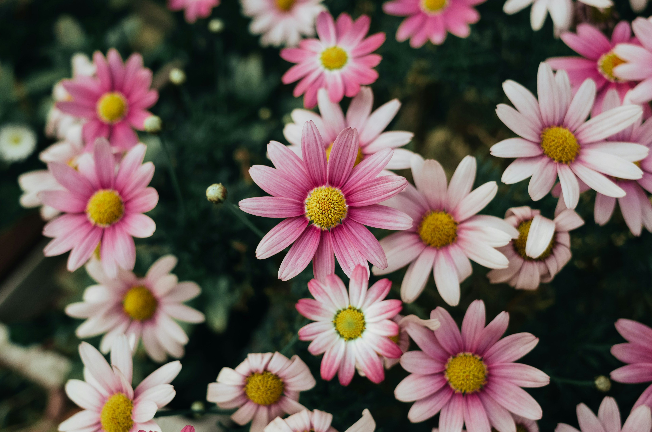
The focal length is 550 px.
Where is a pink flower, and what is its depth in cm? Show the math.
Pixel: (325, 205)
Edges: (240, 205), (407, 215)
Apparent size = √((407 - 240)² + (215 - 205)²) = 167 px
Actual size ≈ 5.4 cm
Depth = focal length · actual size / apparent size = 550 · 5.4 / 167 = 17.8 cm
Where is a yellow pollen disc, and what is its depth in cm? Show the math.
Pixel: (465, 372)
Edges: (446, 365), (486, 380)
Apparent size = √((486 - 446)² + (380 - 365)²) = 43 px
Actual size ≈ 1.4 cm
Depth = focal length · actual size / apparent size = 550 · 1.4 / 43 = 17.9 cm
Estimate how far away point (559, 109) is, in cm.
19.6
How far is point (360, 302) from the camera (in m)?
0.178
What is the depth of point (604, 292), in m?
0.247
